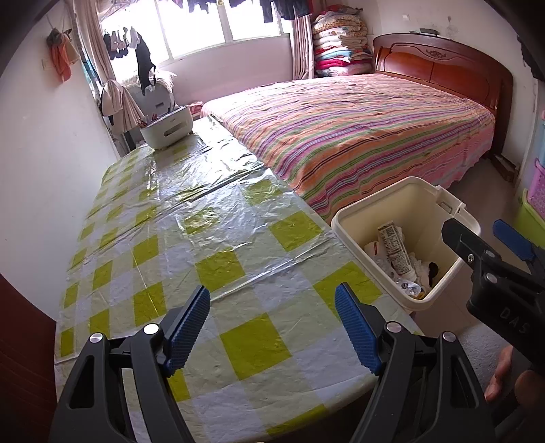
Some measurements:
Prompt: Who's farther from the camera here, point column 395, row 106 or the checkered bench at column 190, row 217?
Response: Point column 395, row 106.

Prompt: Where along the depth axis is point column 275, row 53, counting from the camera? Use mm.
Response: 2058 millimetres.

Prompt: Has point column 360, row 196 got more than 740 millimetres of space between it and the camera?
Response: No.

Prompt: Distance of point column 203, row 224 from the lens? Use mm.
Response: 319 millimetres.

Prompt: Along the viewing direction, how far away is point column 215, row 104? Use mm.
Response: 1130 millimetres.

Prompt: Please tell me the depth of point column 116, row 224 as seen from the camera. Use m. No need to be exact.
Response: 0.39 metres.

